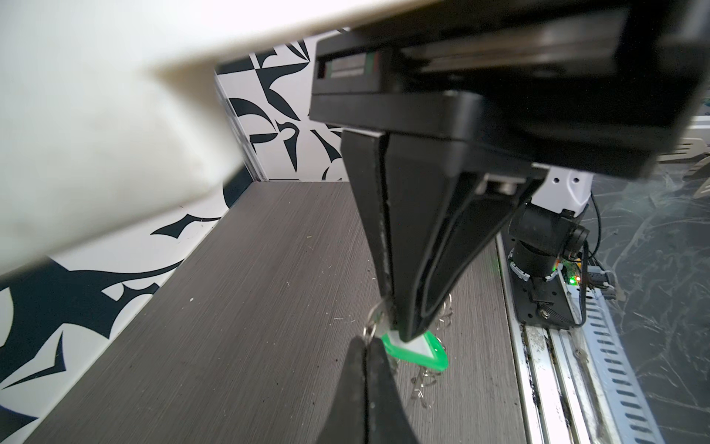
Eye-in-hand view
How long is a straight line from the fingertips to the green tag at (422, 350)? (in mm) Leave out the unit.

37

